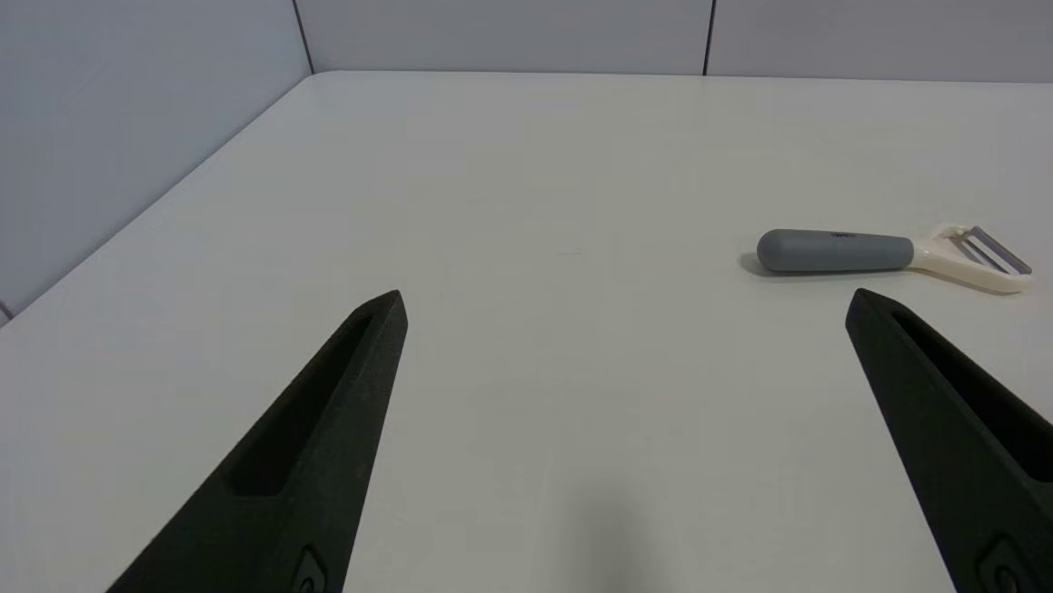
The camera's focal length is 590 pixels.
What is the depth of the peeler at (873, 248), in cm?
33.6
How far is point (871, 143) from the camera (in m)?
0.48
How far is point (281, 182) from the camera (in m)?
0.41
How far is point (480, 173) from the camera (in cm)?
42.8
